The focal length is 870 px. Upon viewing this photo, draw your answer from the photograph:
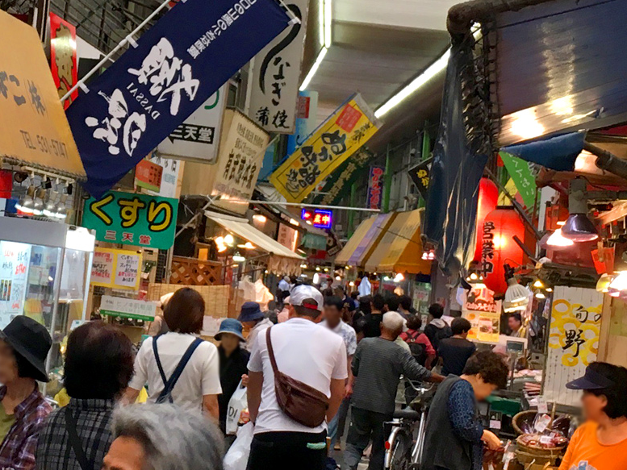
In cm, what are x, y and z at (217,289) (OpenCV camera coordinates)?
(-160, 92, 1460)

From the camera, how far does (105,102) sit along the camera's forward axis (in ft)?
26.6

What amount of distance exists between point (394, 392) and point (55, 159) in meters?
4.63

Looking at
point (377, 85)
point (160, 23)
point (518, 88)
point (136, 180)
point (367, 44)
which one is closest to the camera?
point (518, 88)

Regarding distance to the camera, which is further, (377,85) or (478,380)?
(377,85)

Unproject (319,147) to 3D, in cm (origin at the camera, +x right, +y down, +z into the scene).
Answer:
(13, -205, 2053)

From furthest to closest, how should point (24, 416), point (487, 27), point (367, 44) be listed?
point (367, 44), point (487, 27), point (24, 416)

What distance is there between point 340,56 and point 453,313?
9719 mm

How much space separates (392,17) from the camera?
75.2 feet

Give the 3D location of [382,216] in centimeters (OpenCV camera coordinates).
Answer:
(293, -79, 3731)

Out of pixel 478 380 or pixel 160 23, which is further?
pixel 160 23

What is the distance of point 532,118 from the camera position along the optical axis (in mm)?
6993

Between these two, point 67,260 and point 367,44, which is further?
point 367,44

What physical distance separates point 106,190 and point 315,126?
2570cm

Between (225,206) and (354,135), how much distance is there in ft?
12.5

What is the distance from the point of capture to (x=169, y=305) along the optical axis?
18.6ft

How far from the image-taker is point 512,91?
5.97 meters

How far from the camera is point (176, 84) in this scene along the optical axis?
804 cm

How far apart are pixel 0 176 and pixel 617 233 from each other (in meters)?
5.81

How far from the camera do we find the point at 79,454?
3345mm

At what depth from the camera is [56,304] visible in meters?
7.95

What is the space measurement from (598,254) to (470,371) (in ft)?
10.6

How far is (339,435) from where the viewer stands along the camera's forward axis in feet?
41.5
